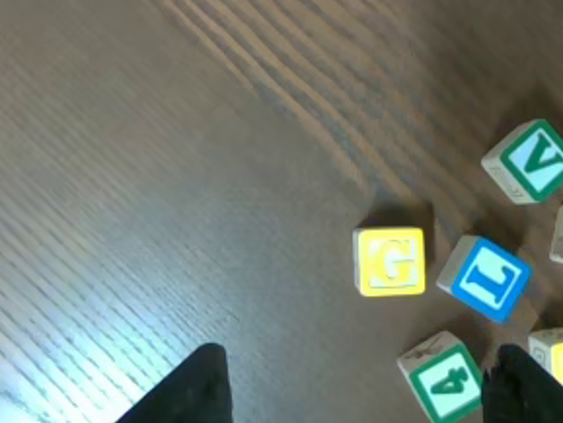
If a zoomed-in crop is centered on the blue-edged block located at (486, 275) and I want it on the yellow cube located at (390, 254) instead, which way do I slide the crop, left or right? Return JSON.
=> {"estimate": "left"}
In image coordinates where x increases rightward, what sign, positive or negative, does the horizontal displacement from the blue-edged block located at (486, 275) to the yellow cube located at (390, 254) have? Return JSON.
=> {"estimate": "negative"}
